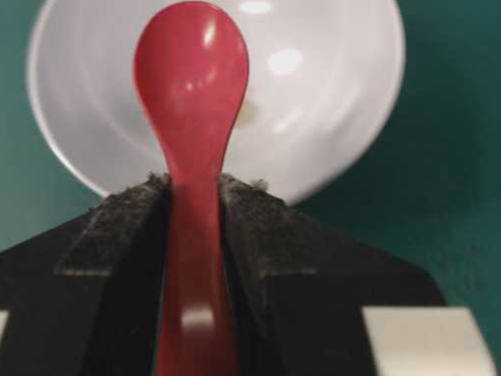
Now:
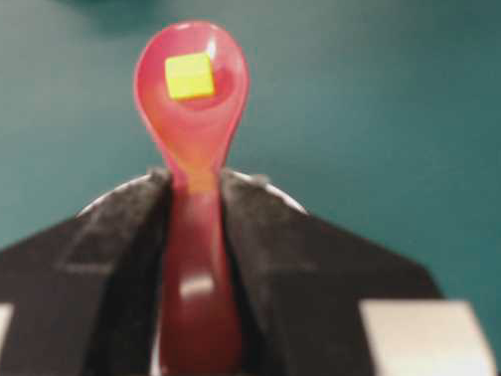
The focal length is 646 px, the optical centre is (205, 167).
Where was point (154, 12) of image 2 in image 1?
out of view
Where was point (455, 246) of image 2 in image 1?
out of view
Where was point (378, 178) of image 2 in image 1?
out of view
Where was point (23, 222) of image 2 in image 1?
out of view
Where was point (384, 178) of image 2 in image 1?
out of view
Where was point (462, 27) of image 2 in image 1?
out of view
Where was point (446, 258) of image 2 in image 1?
out of view
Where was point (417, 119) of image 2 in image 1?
out of view
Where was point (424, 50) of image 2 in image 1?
out of view
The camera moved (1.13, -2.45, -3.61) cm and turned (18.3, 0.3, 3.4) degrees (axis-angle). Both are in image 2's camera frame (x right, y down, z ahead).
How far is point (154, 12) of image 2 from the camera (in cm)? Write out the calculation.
In image 1: out of view, so can't triangulate
Estimated depth: about 55.8 cm
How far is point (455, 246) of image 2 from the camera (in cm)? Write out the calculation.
In image 1: out of view, so can't triangulate
Estimated depth: about 37.8 cm
